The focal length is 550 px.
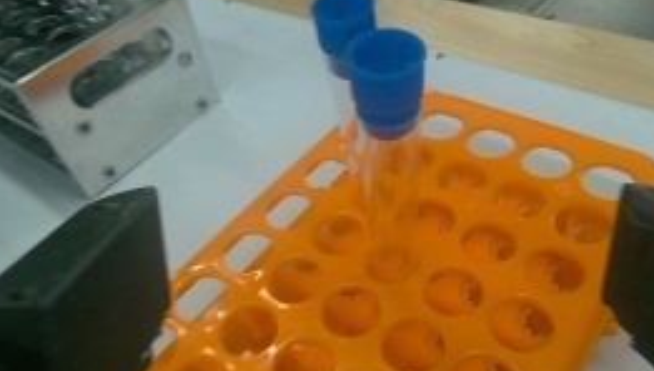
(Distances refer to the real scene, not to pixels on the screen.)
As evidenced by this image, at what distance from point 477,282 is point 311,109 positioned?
7.44 inches

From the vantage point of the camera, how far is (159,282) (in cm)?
9.3

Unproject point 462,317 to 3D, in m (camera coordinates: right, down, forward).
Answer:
(0.040, 0.039, 0.156)

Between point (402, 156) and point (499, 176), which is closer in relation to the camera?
point (402, 156)

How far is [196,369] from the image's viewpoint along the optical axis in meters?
0.16

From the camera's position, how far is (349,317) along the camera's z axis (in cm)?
16.5

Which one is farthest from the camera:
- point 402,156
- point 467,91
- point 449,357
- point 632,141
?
point 467,91

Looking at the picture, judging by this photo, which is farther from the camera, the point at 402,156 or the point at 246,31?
the point at 246,31

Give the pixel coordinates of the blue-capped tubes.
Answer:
[387,76]

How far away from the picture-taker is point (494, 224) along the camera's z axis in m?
0.18

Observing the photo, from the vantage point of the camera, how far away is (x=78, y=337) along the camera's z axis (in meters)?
0.07

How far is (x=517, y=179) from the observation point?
0.19 m

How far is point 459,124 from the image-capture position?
9.10 inches

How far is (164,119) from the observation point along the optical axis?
31.9 cm

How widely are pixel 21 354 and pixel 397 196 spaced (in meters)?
0.10

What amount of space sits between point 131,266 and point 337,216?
116 millimetres

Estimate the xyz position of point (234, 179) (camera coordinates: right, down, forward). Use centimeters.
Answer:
(-4.9, -0.3, 29.5)

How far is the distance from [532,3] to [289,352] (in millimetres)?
1841
